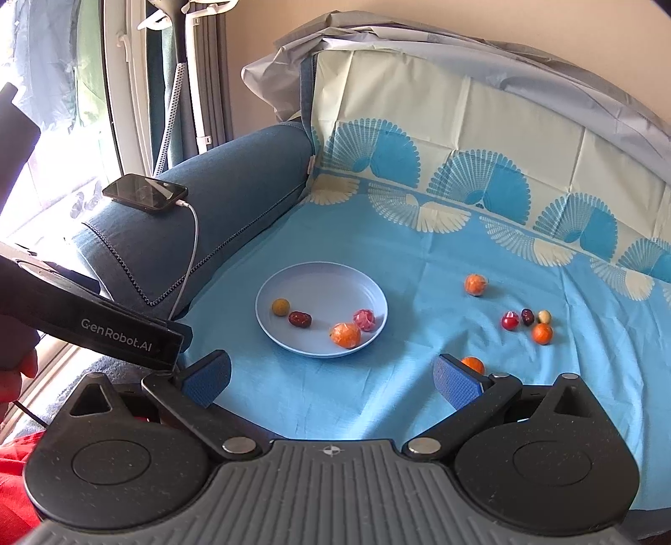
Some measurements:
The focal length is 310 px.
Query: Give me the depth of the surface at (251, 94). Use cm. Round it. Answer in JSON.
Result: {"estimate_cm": 98}
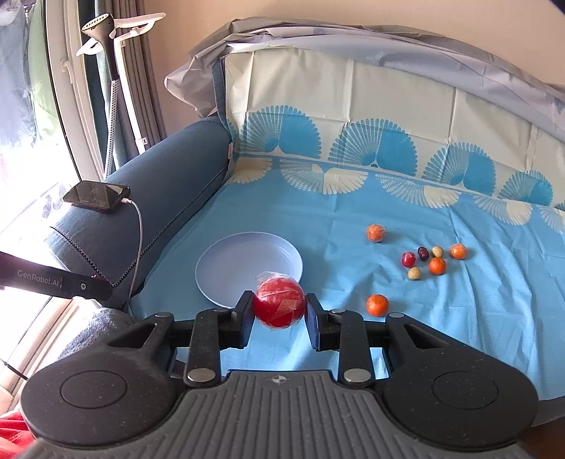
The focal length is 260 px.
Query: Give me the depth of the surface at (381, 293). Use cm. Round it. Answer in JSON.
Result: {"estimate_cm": 43}
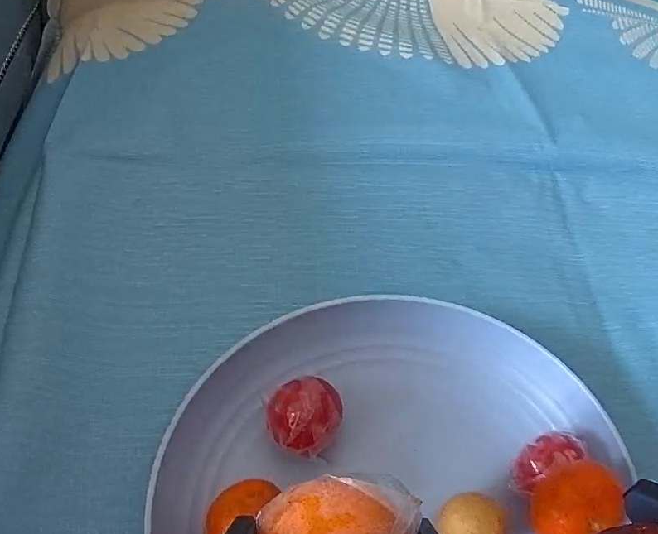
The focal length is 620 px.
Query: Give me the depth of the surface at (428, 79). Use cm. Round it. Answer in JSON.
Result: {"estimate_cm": 40}
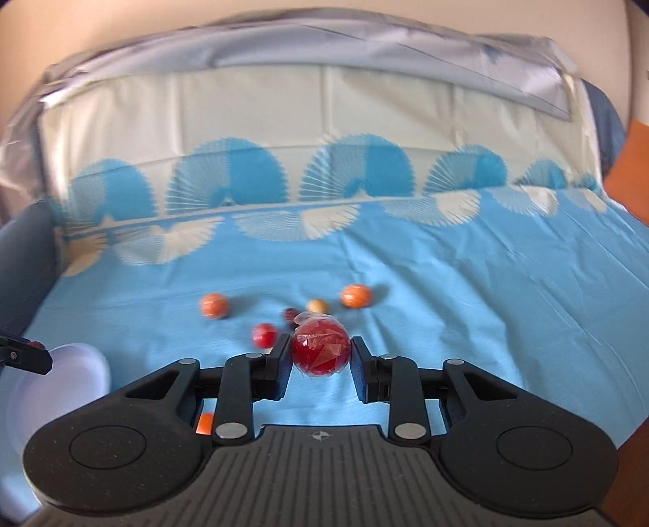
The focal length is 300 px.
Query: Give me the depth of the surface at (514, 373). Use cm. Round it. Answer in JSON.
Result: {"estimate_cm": 28}
